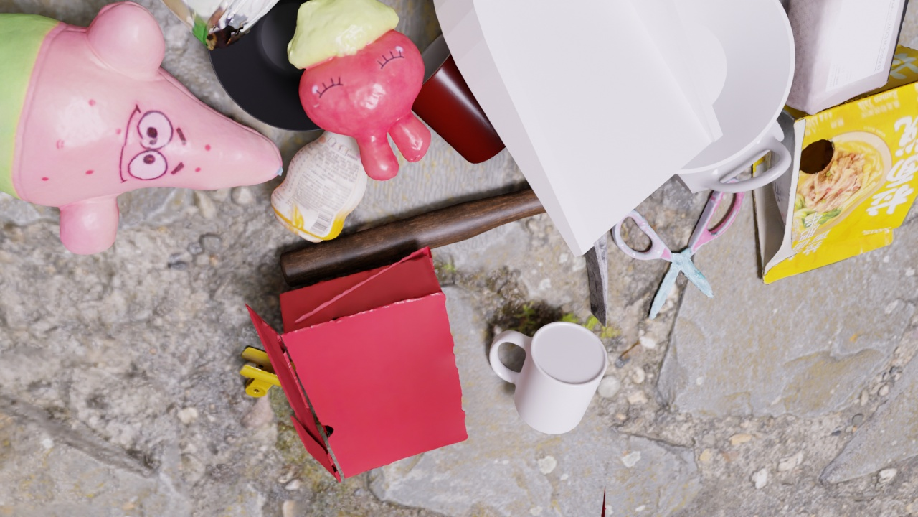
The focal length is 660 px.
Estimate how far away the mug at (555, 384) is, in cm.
65.3
